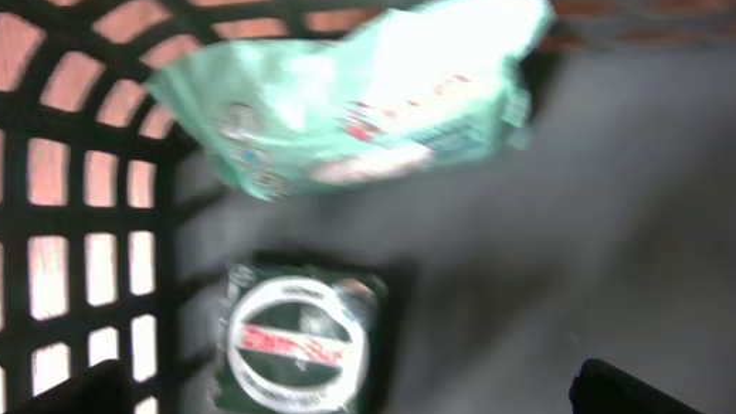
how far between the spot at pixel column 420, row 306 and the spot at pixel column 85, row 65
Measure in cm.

~15.1 centimeters.

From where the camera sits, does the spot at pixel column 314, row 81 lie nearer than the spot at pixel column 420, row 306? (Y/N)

Y.

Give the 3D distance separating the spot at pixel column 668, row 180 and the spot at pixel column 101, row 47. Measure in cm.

~21.3 centimeters.

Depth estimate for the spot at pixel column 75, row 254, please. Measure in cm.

~14.7 centimeters.

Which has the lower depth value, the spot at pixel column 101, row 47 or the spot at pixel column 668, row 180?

The spot at pixel column 101, row 47.

